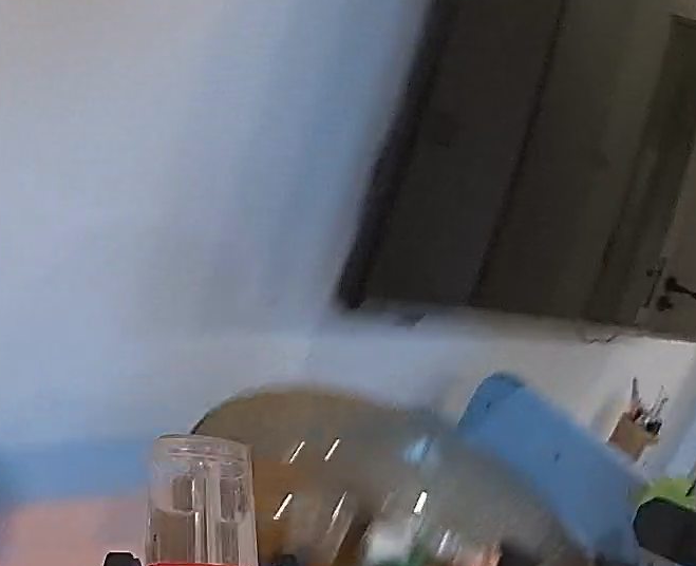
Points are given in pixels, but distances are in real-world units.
The segment joining pixel (x=601, y=40) and pixel (x=521, y=239) has a length of 0.17 m.
The camera depth at pixel (x=410, y=377) is 0.66 m.
The z-distance from the camera to pixel (x=247, y=364) is 0.49 m.
Weighing pixel (x=681, y=557) against pixel (x=260, y=1) for camera distance, the nearer is pixel (x=681, y=557).
The segment joining pixel (x=410, y=377) and pixel (x=263, y=35) has a length of 0.39 m.
The camera's distance to pixel (x=521, y=239) comes out to 0.48 m.
